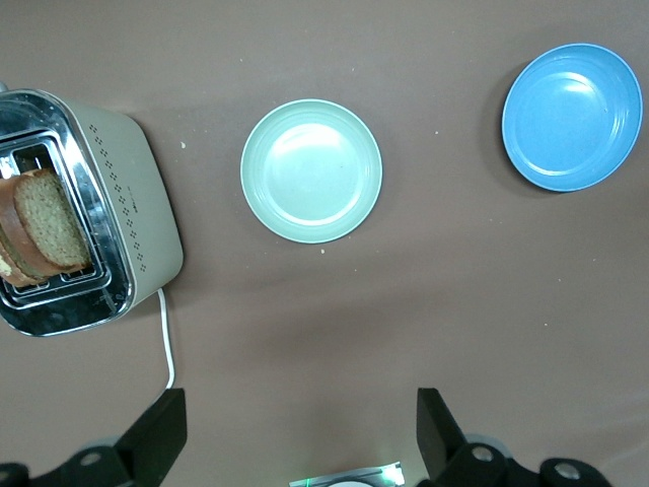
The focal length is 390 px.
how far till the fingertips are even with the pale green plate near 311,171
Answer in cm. Estimated 41.7 centimetres.
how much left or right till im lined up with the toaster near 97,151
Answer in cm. It comes to 23.2 centimetres to the left.
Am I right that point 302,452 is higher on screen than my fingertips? No.
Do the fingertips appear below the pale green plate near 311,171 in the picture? Yes.
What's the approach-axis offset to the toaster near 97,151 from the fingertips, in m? 0.259 metres.
